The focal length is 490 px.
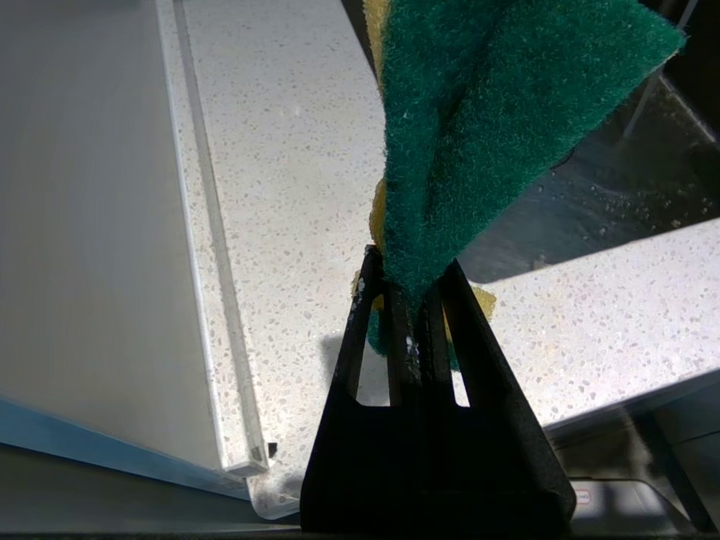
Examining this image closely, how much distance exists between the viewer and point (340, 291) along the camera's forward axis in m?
0.357

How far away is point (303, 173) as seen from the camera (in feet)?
1.324

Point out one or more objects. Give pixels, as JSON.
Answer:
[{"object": "green-and-yellow sponge", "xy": [484, 112]}]

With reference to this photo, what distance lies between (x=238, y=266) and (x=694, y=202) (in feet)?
2.022

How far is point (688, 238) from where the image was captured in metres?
0.361

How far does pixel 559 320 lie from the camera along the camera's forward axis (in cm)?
33.1

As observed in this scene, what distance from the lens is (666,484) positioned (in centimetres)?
94.0

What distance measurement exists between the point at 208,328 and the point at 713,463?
982mm

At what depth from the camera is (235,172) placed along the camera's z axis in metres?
0.403

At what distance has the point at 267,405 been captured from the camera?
31.7 cm

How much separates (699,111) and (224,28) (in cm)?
66.6

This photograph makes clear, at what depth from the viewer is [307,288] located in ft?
1.177

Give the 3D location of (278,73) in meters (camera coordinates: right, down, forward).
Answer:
(-0.076, -0.182, 0.456)

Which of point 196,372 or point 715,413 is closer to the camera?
point 196,372

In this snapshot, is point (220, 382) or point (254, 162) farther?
point (254, 162)

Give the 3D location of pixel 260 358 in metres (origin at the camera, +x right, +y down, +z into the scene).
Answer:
(-0.068, 0.061, 0.335)

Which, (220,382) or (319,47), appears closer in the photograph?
(220,382)

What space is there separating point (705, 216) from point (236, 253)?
2.006 feet
